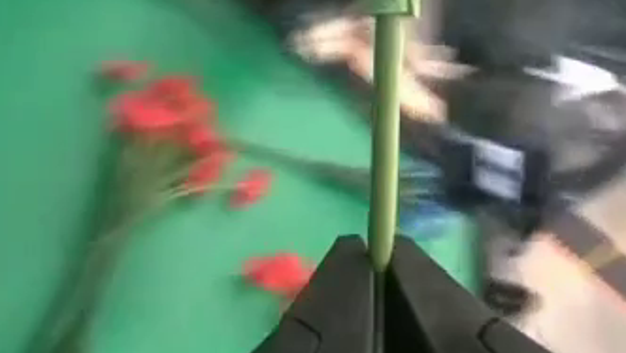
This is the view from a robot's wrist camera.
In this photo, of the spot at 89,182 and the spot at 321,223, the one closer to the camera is the spot at 89,182.
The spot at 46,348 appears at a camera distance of 35.7 cm.
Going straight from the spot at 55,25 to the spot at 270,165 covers 22.9 cm.
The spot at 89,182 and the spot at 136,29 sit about 19.9 cm from each other.
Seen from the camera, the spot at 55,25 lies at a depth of 51.3 cm.
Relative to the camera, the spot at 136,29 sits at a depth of 58.2 cm.
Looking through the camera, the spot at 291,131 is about 65.8 cm away.
